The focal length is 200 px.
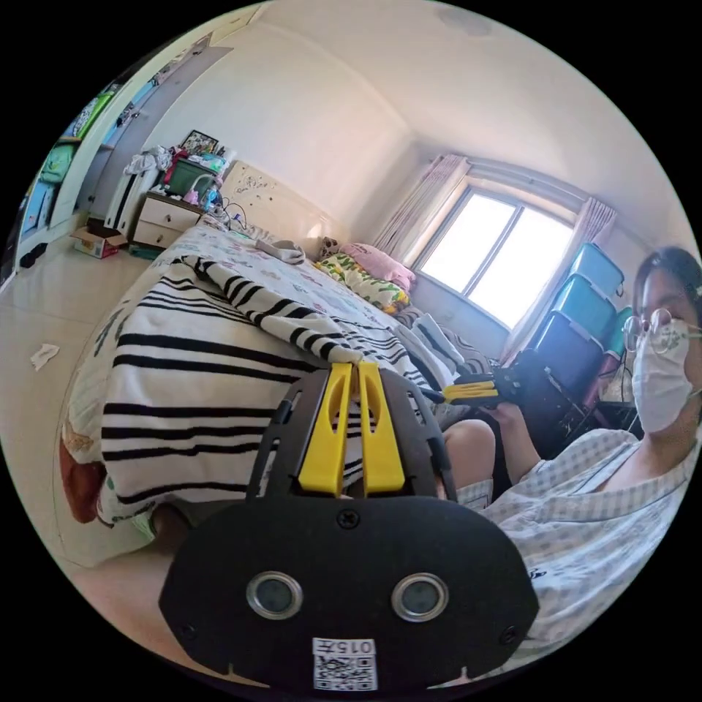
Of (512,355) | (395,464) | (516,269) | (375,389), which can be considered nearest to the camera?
(395,464)

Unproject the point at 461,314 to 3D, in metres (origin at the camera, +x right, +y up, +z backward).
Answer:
(1.017, 0.407, -1.753)

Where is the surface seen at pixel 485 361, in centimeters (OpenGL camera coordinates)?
(96.1, -3.2, -132.1)

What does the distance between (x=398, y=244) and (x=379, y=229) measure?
0.427 meters

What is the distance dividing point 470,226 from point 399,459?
9.334 ft

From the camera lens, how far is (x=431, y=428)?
0.078m

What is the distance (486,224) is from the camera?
1.806 m

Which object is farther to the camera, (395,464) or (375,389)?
(375,389)

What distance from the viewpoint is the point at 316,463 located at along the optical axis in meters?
0.066

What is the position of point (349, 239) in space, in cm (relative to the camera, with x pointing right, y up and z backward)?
(-5.8, 158.8, -250.1)

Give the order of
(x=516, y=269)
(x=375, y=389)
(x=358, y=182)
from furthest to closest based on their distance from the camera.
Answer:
(x=358, y=182) → (x=516, y=269) → (x=375, y=389)

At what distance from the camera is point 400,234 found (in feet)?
7.282

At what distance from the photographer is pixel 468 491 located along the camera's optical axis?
37.0 cm

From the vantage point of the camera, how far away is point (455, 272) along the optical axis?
2029 mm

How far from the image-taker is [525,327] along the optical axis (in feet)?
4.081

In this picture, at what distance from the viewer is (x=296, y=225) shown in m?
1.972

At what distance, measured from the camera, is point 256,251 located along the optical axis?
32.49 inches

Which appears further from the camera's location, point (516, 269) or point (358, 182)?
point (358, 182)

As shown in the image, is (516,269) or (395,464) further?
(516,269)

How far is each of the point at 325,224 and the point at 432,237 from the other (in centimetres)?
134.5

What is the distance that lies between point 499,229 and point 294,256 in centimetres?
229.3

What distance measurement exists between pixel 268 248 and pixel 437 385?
0.961 meters

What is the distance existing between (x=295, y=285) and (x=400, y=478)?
0.653m
